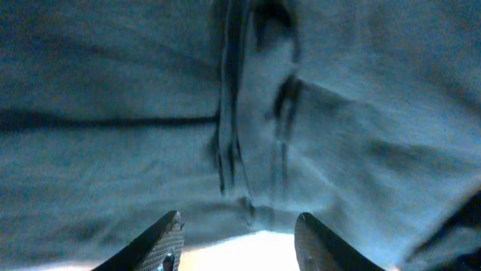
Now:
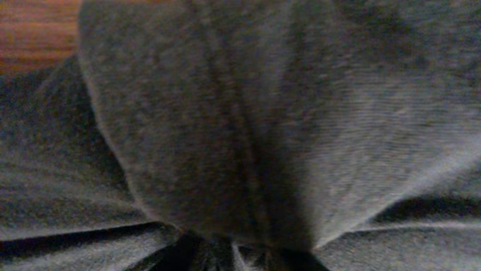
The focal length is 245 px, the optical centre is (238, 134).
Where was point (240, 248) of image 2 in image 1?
on the gripper
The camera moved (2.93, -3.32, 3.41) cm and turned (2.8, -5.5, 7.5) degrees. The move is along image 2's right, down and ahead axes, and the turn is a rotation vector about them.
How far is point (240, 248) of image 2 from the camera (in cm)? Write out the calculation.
Same point in image 1: it moves with the camera, so can't triangulate
Depth ≈ 6.5 cm
